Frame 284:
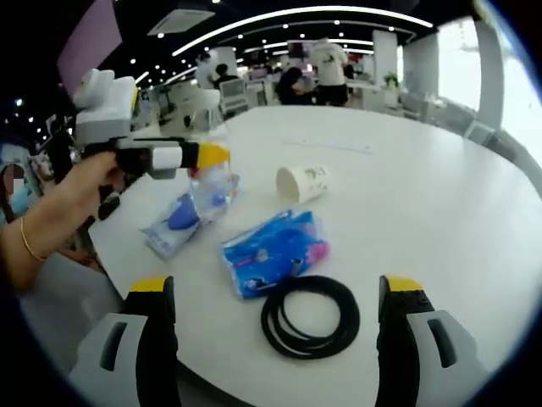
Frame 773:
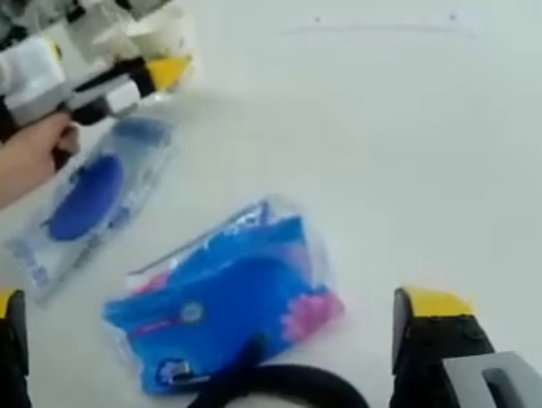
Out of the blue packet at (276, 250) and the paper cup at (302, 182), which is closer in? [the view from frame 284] the blue packet
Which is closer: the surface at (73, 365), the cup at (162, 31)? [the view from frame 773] the surface at (73, 365)
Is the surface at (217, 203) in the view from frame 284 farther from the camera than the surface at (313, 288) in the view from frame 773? yep
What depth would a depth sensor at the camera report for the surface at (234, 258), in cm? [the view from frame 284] 20.1 centimetres
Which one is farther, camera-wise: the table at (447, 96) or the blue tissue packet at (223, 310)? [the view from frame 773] the table
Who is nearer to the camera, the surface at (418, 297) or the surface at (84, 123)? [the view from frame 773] the surface at (418, 297)
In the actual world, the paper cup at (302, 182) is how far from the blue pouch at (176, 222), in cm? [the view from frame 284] 23.7 centimetres
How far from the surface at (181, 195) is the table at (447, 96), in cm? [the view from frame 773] 25.6 centimetres
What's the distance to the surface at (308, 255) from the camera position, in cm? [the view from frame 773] 18.2 centimetres
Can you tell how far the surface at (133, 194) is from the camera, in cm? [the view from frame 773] 27.7 centimetres
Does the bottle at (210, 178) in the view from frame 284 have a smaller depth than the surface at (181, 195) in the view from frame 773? yep
